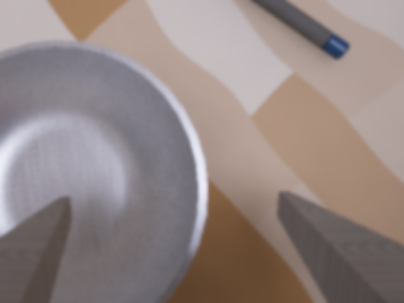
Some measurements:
What's the length of the vector from the pen @ <269, 1> to the bowl @ <51, 149>?
approximately 13 centimetres
In the actual world, pixel <248, 246> is how far from pixel <246, 76>?
approximately 8 centimetres
What is the true 3D distance from pixel <142, 263> to pixel <291, 279>?
approximately 7 centimetres
What distance separates the bowl @ <51, 149> from the camera?
approximately 18 centimetres
Compute the depth of the pen @ <269, 1> in camera coordinates.
approximately 19 centimetres
